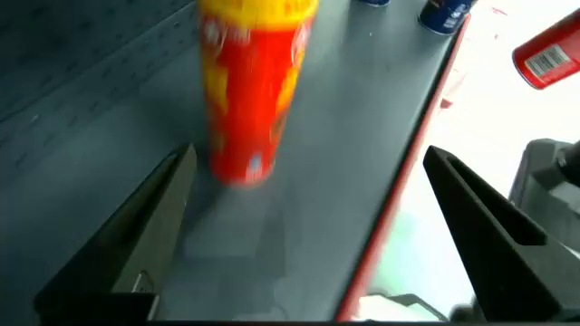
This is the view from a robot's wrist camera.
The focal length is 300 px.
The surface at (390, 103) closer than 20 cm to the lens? Nope
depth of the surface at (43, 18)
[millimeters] 216
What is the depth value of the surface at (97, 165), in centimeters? 28.1
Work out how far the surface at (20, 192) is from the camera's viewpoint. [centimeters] 25.7
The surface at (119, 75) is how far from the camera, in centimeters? 30.0
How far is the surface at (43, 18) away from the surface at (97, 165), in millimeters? 126
